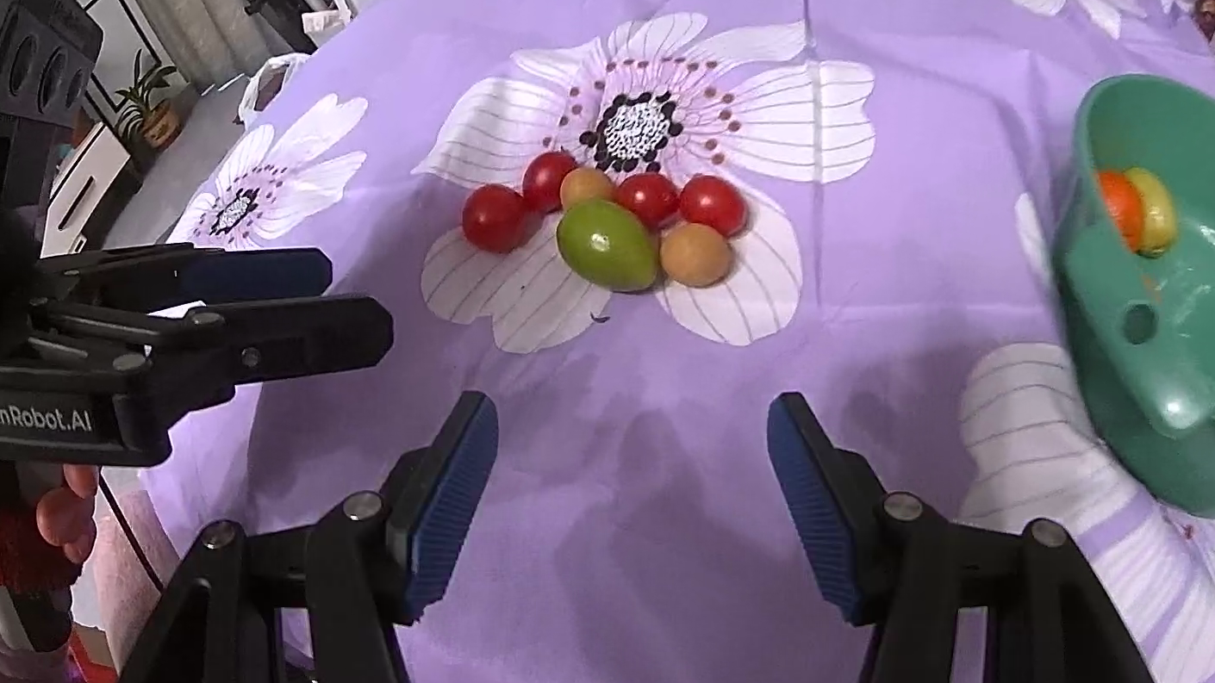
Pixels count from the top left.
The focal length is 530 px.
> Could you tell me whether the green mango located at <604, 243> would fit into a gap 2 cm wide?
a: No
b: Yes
a: No
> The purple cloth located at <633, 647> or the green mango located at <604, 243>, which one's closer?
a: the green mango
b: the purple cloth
b: the purple cloth
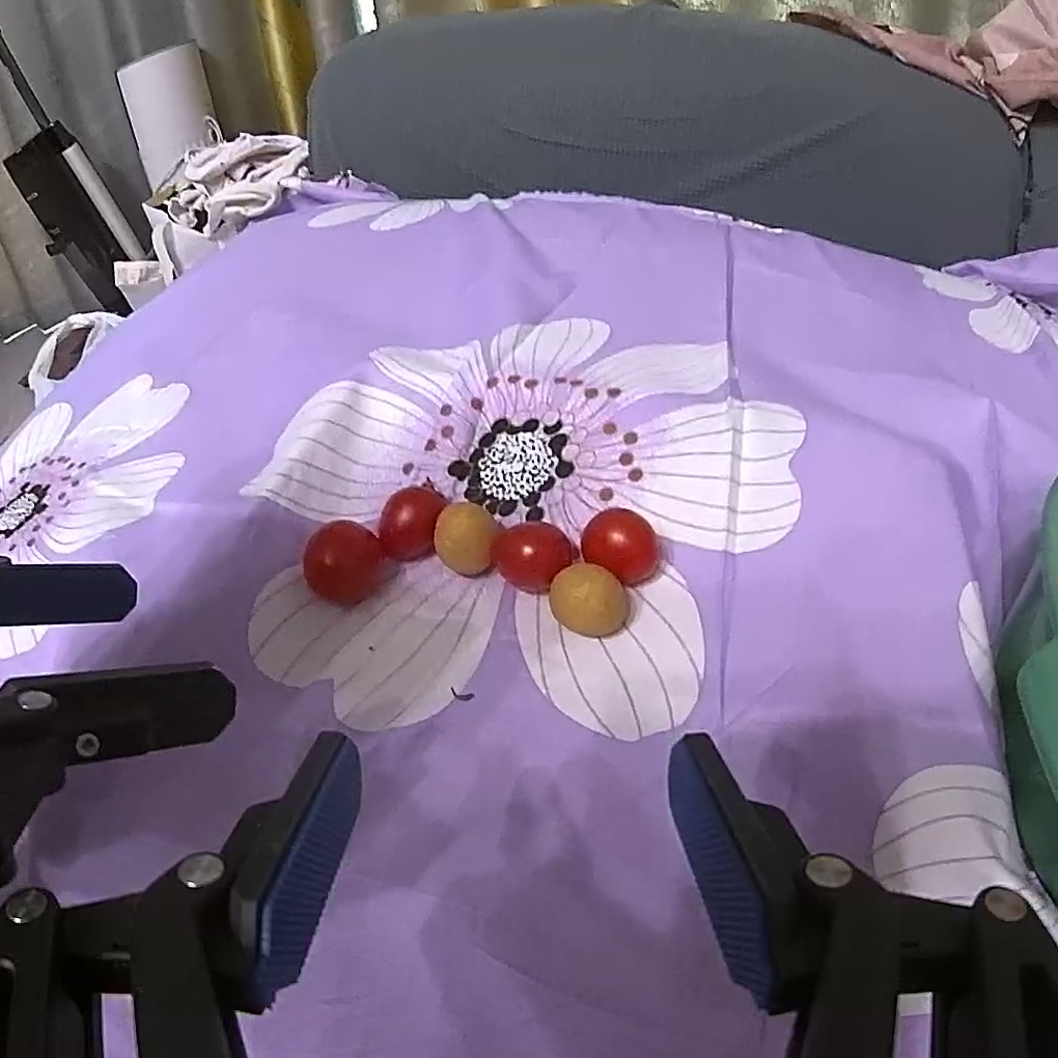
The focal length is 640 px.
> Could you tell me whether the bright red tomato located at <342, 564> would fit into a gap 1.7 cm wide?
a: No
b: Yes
a: No
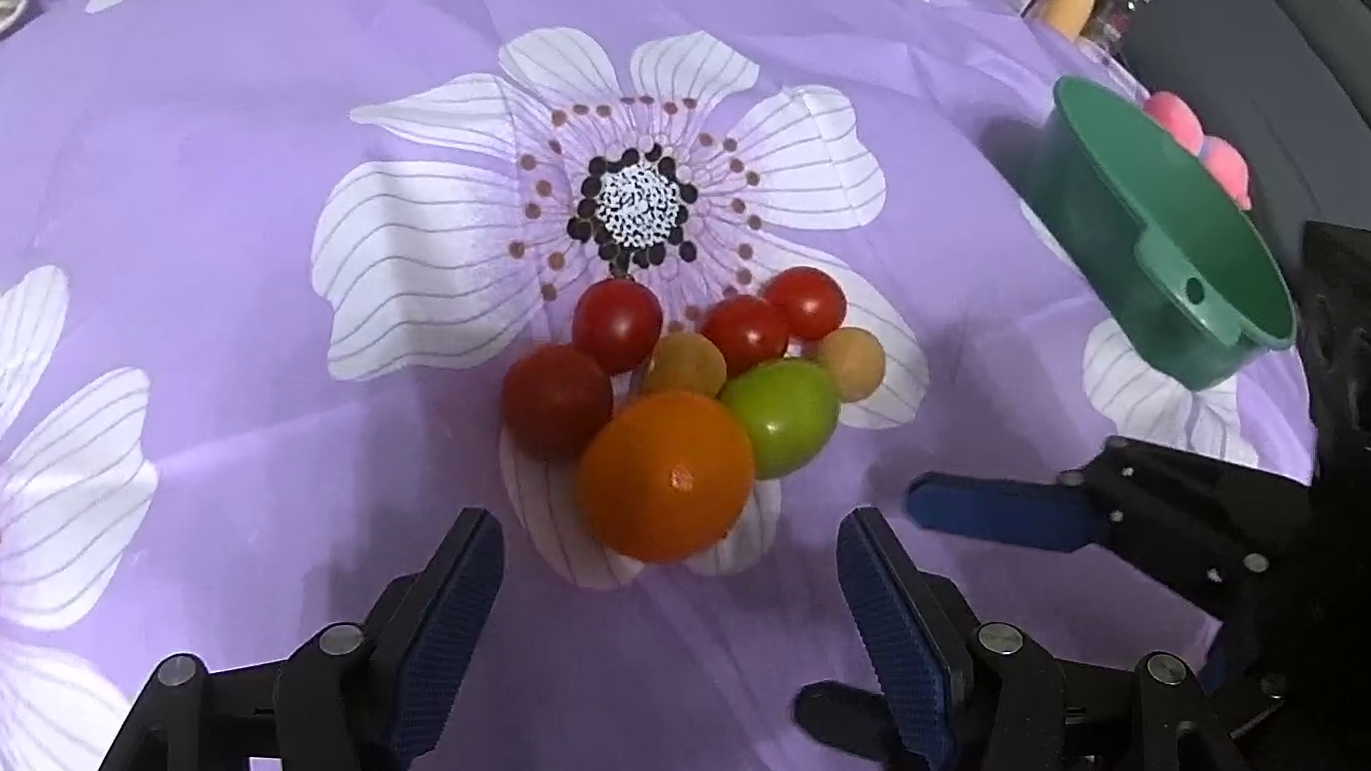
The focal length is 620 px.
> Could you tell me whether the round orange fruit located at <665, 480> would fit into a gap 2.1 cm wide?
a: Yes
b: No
b: No
